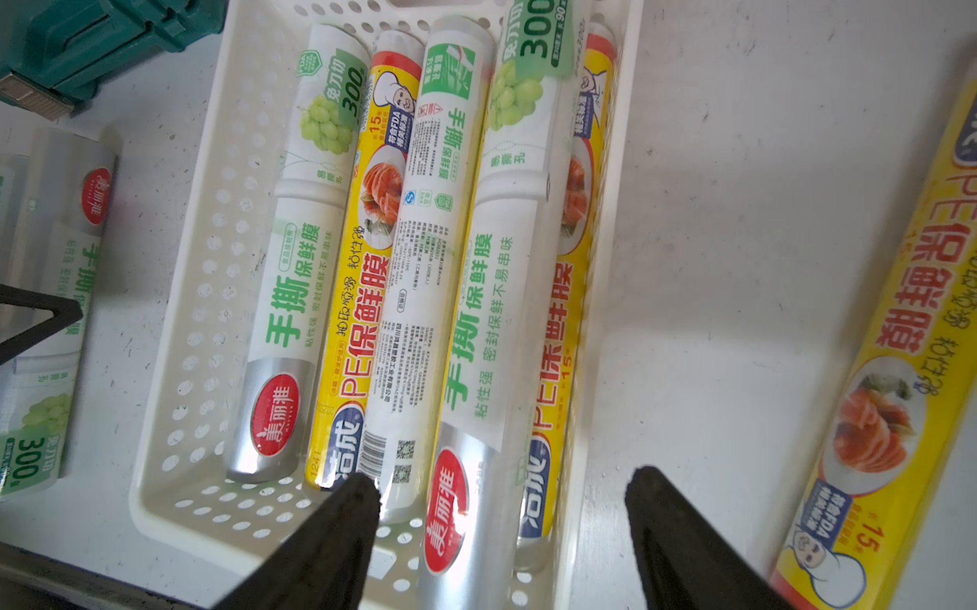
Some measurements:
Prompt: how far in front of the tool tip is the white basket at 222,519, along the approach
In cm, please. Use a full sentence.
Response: The forward distance from the fingertips along the approach axis to the white basket at 222,519 is 6.6 cm.

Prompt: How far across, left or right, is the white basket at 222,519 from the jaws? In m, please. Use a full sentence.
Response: The lateral shift required before the jaws line up with the white basket at 222,519 is 0.165 m to the left.

